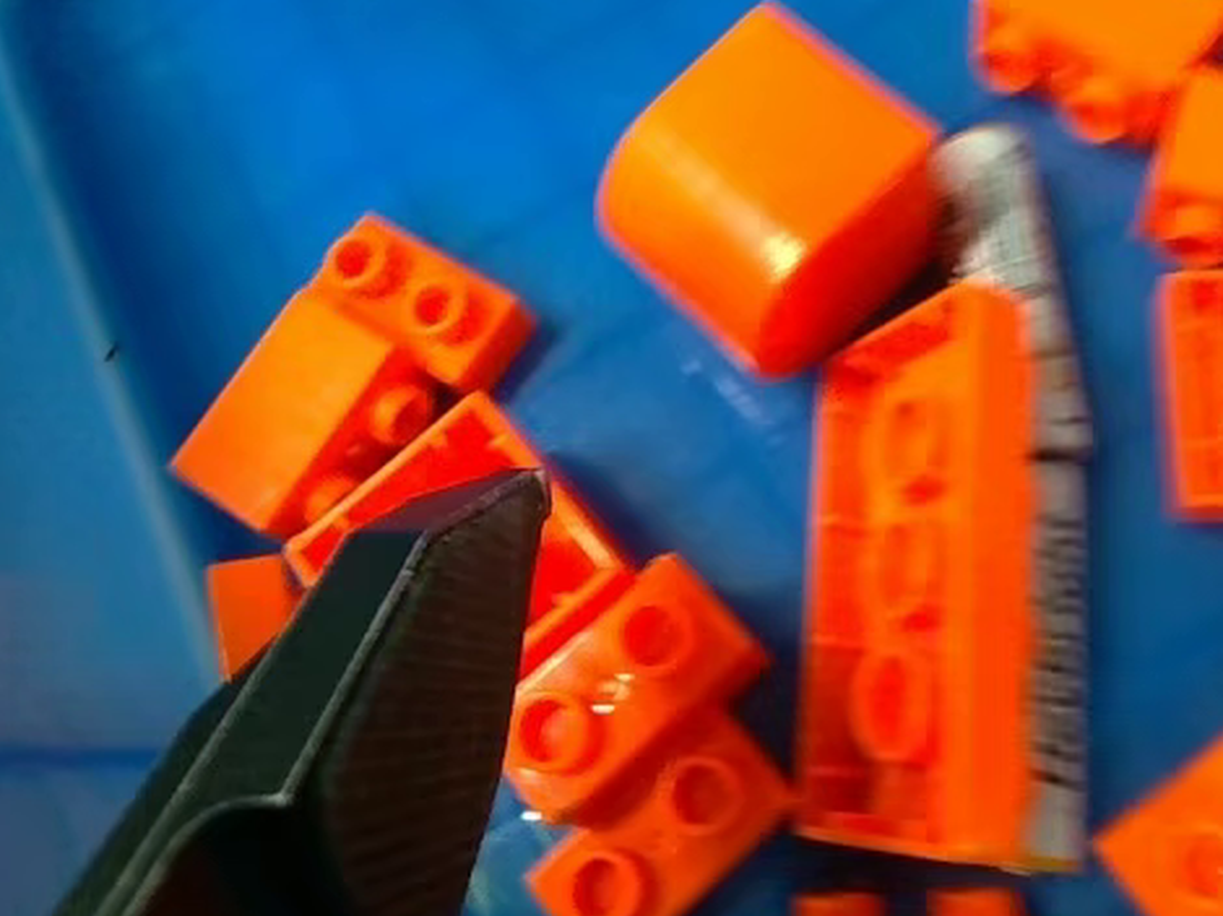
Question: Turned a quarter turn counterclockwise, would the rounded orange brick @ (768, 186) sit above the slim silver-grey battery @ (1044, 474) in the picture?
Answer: No

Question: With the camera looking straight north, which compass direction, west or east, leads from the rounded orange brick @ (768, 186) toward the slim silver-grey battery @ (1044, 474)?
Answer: East

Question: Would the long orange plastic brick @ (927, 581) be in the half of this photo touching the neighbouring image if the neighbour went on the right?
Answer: Yes

